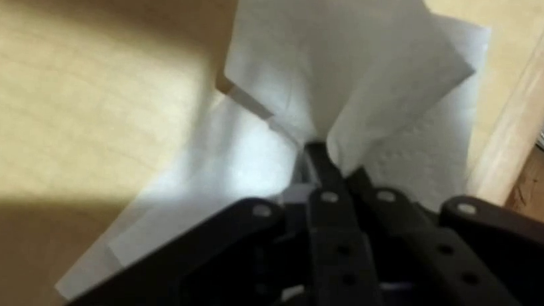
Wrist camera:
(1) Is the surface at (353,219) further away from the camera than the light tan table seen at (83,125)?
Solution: no
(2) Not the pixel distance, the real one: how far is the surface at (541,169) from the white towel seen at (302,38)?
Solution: 1081 millimetres
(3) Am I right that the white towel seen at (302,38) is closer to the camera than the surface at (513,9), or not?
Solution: yes
